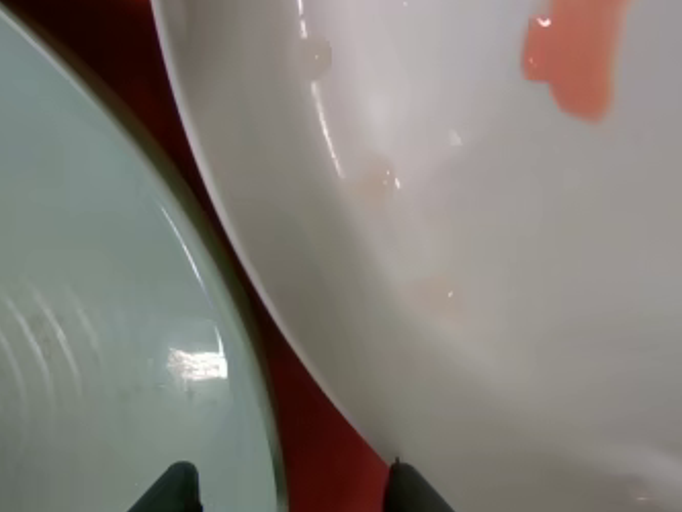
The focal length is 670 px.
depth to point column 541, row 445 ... 96mm
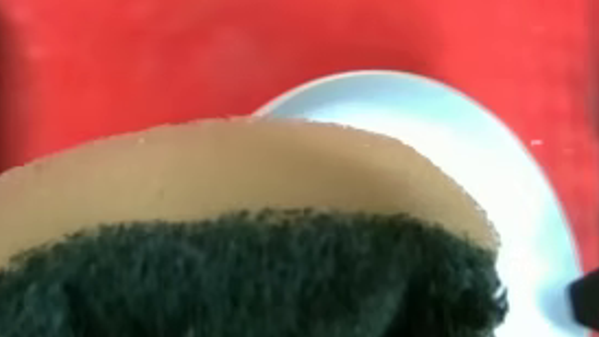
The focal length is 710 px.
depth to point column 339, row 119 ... 256mm
